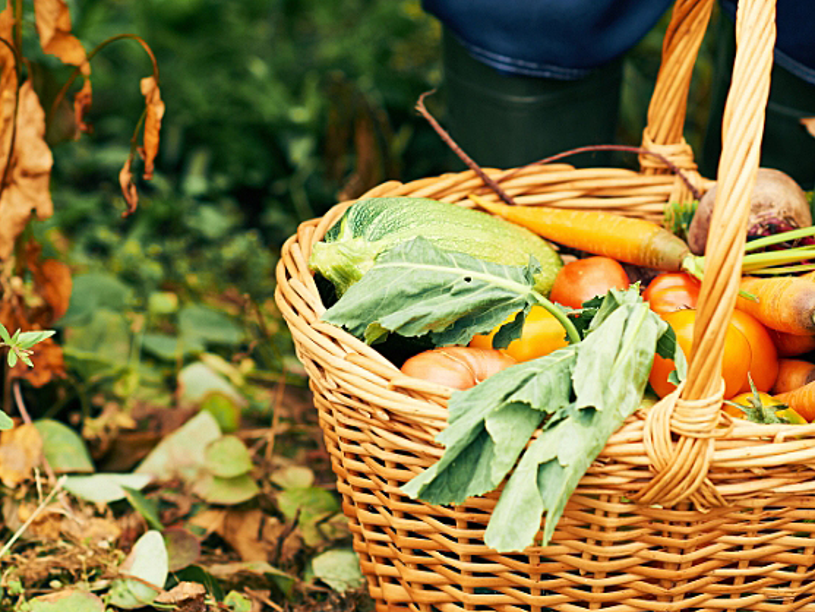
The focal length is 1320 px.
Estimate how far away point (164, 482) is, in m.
0.975
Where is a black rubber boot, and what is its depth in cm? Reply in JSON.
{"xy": [526, 112], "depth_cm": 97.4}
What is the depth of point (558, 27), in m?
0.929
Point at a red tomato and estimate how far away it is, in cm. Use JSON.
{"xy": [735, 353], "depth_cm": 77.9}
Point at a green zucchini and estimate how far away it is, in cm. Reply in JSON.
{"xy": [429, 226], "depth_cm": 84.1}
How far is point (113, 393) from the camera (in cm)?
104.9
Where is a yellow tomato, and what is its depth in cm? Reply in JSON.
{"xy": [530, 337], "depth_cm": 80.7}
